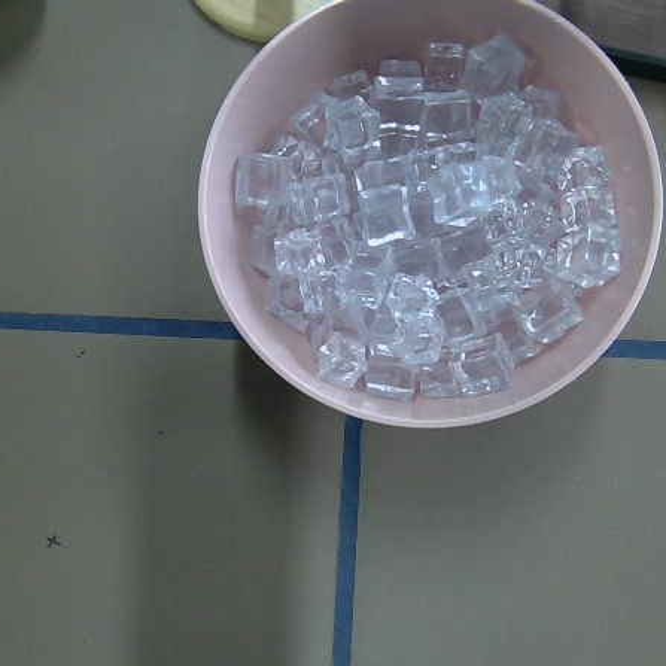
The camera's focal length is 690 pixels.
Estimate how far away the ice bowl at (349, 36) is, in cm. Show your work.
Real span ≈ 20.4 cm
Opposite edges: (198, 213), (662, 213)
Span in pixels = 662 − 198 = 464 px
Depth = focal length × real span / span in pixels = 690 × 20.4 / 464 = 30.3 cm
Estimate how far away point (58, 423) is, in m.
0.40
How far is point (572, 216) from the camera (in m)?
0.33
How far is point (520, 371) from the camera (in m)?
0.33
